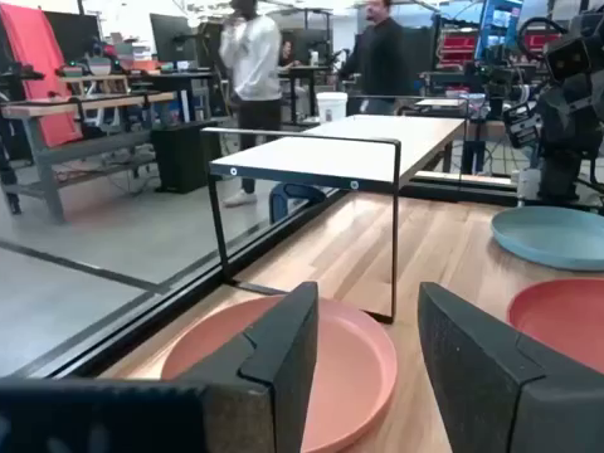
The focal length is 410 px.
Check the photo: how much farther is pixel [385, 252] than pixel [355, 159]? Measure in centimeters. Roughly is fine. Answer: around 13 cm
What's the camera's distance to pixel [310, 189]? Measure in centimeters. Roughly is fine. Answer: around 72 cm
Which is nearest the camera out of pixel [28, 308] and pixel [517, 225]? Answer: pixel [517, 225]
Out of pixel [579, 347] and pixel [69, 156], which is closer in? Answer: pixel [579, 347]
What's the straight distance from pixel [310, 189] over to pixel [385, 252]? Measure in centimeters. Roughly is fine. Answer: around 22 cm
